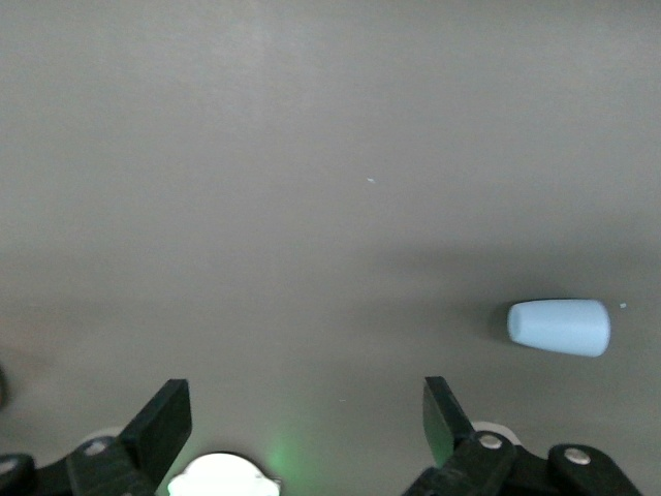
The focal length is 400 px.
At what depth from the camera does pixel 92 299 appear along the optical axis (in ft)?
1.99

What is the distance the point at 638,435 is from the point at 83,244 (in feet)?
2.99

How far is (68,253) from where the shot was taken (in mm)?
587

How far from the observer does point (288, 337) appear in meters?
0.61

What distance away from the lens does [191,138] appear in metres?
0.53

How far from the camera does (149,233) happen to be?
0.57m

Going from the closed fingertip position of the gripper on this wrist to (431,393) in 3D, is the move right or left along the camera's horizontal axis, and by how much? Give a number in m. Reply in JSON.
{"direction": "right", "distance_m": 0.044}

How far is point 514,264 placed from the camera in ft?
1.86

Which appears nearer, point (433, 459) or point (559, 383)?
point (559, 383)

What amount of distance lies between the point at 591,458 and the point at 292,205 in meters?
0.49

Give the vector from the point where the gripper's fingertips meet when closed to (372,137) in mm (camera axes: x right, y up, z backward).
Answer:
(61, 212, -360)

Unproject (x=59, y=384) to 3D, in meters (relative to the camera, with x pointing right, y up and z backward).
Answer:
(-0.452, -0.218, -0.653)

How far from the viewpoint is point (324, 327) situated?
604mm

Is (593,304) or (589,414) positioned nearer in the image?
(593,304)

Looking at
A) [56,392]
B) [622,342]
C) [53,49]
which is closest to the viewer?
[53,49]

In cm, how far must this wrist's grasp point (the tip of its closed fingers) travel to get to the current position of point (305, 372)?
48.3

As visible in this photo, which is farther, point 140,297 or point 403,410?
point 403,410

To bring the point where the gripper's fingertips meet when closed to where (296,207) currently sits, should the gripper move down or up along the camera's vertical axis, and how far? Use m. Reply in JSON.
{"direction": "up", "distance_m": 0.125}

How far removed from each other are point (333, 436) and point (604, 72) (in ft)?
2.13

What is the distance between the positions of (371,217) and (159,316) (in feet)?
1.17

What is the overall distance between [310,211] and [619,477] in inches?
19.14

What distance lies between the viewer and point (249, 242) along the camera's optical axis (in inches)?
22.46

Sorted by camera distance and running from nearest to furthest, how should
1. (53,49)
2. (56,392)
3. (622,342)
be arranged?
1. (53,49)
2. (622,342)
3. (56,392)

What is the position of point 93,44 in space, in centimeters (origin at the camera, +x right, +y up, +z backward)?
(-30.6, 26.4, -50.5)

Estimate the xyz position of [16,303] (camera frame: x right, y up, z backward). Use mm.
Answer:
(-491, -79, -613)

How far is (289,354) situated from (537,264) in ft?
1.27

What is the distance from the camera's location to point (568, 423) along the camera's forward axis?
636 mm
